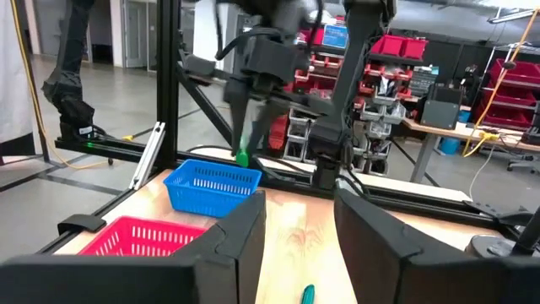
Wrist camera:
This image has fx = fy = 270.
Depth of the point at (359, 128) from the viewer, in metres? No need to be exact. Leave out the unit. 2.2
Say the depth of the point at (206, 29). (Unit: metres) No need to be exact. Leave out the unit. 4.7
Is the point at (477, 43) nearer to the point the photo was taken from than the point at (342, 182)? No.
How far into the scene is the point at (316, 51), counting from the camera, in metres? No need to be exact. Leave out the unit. 2.1
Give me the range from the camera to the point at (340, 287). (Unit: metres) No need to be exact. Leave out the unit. 0.4
